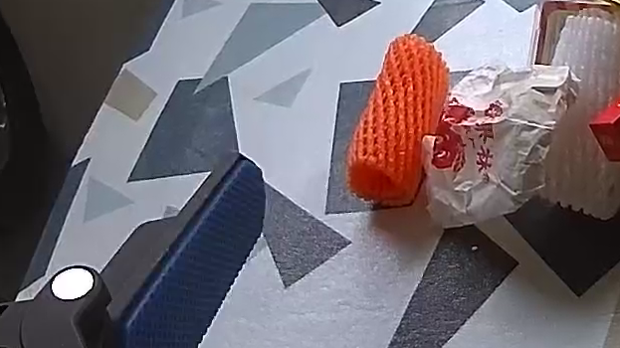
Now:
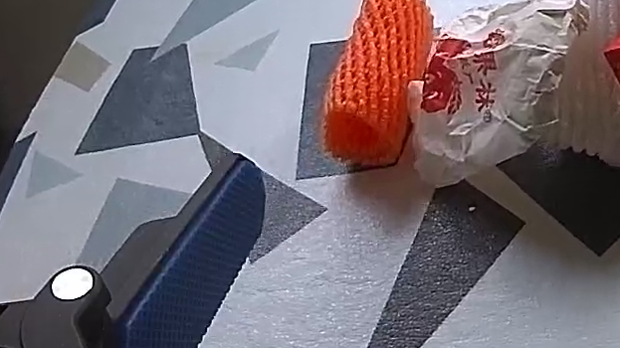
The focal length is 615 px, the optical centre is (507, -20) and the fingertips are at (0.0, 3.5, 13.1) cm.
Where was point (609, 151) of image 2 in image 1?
[592, 207]
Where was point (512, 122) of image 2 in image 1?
[504, 187]
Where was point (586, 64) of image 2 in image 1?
[573, 134]
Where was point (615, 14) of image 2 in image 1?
[604, 86]
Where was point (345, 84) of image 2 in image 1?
[367, 138]
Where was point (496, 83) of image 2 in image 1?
[493, 150]
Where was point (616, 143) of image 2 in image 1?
[598, 201]
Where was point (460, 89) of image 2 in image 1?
[464, 151]
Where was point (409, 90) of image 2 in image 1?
[423, 144]
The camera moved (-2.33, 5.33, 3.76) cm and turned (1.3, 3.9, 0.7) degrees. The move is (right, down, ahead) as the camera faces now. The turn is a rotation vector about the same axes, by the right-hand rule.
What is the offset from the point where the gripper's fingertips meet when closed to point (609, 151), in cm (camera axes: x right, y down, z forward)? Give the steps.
Same point in image 1: (592, 207)
Lens distortion: too large to triangulate
Depth by eye: about 29.6 cm
Right of the camera: about 5.1 cm
Down from the camera: about 8.6 cm
From the fingertips = (right, down, depth) - fingertips = (5.1, 8.6, 29.6) - (0.0, 3.5, 13.1) = (5.1, 5.1, 16.5) cm
Is that point where the fingertips would close? no
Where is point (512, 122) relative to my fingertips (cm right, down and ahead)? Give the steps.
Same point in image 1: (504, 187)
Lens distortion: too large to triangulate
Depth by eye: about 27.4 cm
Right of the camera: about 0.2 cm
Down from the camera: about 6.5 cm
From the fingertips = (right, down, depth) - fingertips = (0.2, 6.5, 27.4) - (0.0, 3.5, 13.1) = (0.2, 3.0, 14.3) cm
Is that point where the fingertips would close? no
